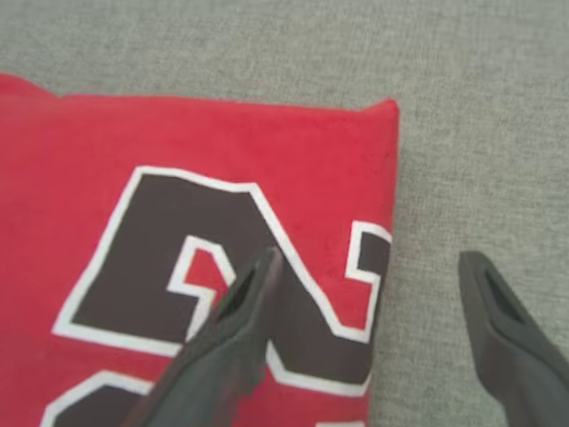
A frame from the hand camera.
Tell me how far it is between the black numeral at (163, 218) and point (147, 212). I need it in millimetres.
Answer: That's roughly 4 mm.
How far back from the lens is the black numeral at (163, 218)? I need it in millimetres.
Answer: It's 113 mm away.
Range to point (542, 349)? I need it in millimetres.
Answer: Close to 69 mm.
